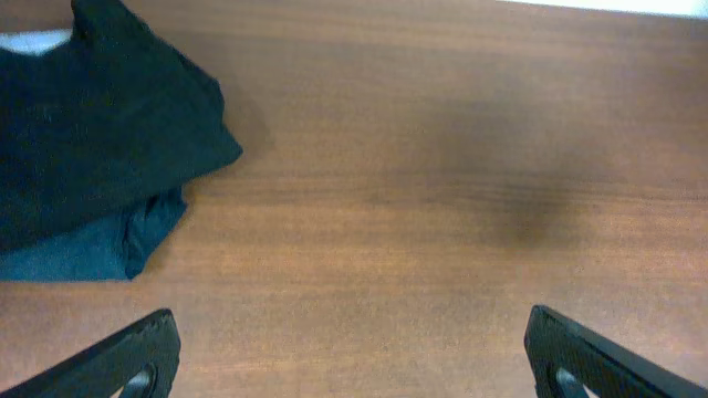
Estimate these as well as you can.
The camera sees the spot at pixel (x=677, y=116) at a depth of 56.4 cm.
From where the picture was taken, the spot at pixel (x=298, y=376) is about 32.7 cm away.
The spot at pixel (x=118, y=253) is at a depth of 33.6 cm.
Between the spot at pixel (x=94, y=257) and the spot at pixel (x=630, y=355), the object deeper in the scene is the spot at pixel (x=94, y=257).
In camera coordinates, the spot at pixel (x=580, y=79) has a depth of 57.6 cm.
The actual distance between the spot at pixel (x=118, y=253) and the spot at pixel (x=94, y=257) is close to 2.1 cm.
The estimated depth of the spot at pixel (x=568, y=213) from the camera is 45.2 cm.
